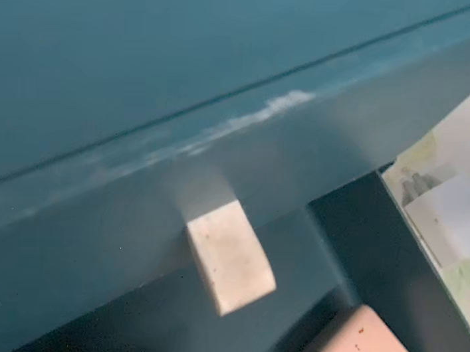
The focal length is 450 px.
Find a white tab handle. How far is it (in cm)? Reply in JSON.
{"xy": [231, 256], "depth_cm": 10.7}
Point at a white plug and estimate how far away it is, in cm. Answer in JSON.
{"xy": [467, 213], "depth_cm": 32.0}
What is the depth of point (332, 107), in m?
0.091
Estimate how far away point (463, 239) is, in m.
0.312
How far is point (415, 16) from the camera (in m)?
0.097
